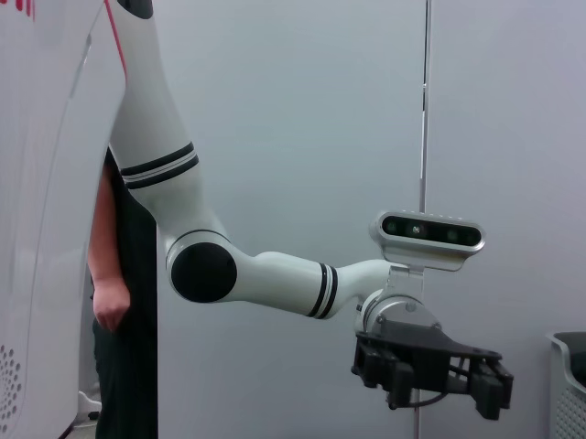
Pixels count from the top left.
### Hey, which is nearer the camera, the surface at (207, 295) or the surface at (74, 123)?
the surface at (74, 123)

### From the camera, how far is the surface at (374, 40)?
about 0.776 m

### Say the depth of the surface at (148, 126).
about 0.479 m

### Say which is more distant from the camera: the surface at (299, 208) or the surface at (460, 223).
the surface at (299, 208)

